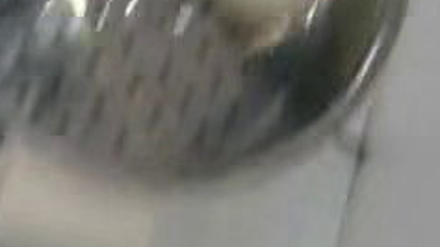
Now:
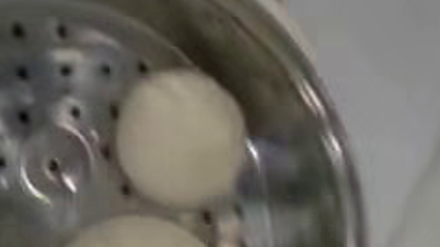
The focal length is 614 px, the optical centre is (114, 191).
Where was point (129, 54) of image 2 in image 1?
out of view
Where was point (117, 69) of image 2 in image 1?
out of view
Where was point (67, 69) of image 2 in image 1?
out of view
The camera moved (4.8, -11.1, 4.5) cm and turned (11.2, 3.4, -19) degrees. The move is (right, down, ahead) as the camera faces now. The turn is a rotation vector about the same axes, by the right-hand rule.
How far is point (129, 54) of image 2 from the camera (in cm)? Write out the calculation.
Same point in image 1: out of view, so can't triangulate
Estimated depth ≈ 35.2 cm
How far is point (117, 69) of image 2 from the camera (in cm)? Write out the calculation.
Same point in image 1: out of view, so can't triangulate
Estimated depth ≈ 34.9 cm
